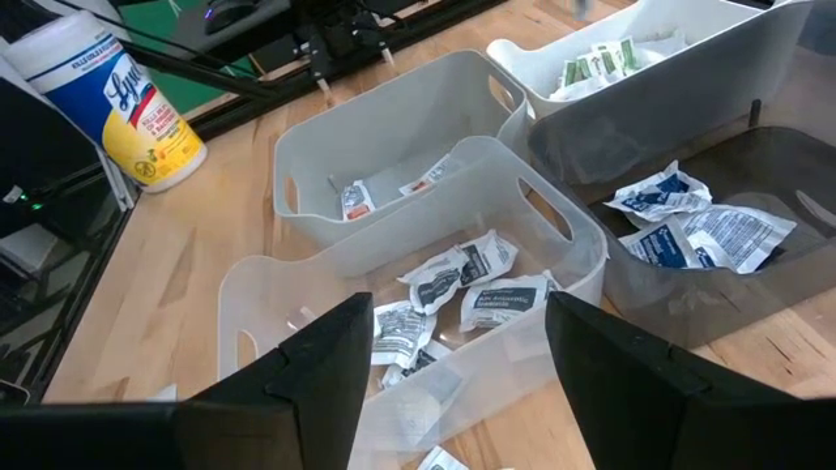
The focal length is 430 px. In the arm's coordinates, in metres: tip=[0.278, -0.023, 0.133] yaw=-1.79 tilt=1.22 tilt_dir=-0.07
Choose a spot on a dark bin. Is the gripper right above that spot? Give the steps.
Dark bin: at (732, 170)
Going straight down, the gripper lands: below the image
Offset right in the image ≈ 0.156 m
Offset up in the image ≈ 0.173 m
Image right, in the arm's axes = (cos(yaw), sin(yaw)) = (cos(-1.79), sin(-1.79)) = (-0.217, -0.976)
Image up, in the arm's axes = (-sin(yaw), cos(yaw)) = (0.976, -0.217)
Move = offset right × image right + offset up × image up = 0.156 × (-0.217, -0.976) + 0.173 × (0.976, -0.217) = (0.135, -0.190) m
Target = tip + move = (0.278, -0.023) + (0.135, -0.190) = (0.413, -0.213) m
Distance to move = √(0.135² + (-0.190)²) = 0.233 m
Lined up (within 0.02 m)? 0.233 ≥ 0.02, so no
